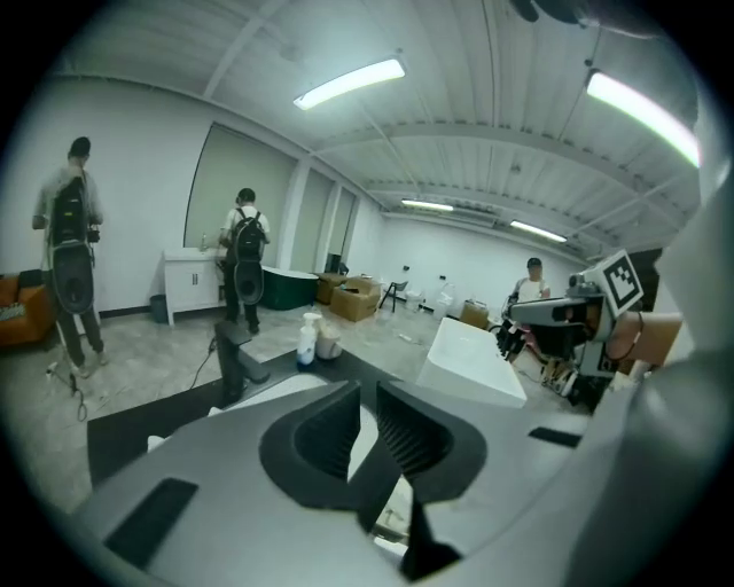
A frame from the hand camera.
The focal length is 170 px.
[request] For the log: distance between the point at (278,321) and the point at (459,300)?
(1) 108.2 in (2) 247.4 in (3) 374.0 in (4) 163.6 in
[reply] 4
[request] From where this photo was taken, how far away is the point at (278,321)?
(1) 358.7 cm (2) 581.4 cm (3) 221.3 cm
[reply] 3
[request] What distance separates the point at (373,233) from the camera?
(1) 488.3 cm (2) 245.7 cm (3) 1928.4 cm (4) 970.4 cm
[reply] 1
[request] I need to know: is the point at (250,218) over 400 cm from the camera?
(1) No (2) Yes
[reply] 1
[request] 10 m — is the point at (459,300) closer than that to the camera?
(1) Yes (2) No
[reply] 1
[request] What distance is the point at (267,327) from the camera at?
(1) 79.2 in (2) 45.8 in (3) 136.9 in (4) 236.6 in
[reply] 1
